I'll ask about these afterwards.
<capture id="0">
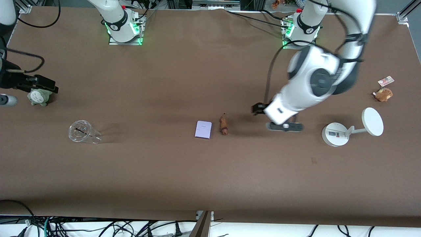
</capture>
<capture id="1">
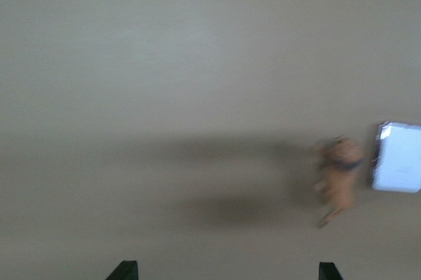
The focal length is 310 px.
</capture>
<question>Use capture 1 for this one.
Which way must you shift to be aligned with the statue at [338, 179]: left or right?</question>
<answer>right</answer>
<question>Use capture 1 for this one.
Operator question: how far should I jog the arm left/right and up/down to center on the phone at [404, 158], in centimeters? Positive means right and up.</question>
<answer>[22, 3]</answer>
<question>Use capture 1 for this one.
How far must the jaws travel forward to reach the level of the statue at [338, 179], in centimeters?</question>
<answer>20</answer>
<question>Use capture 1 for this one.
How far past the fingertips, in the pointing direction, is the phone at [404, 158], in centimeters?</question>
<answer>24</answer>
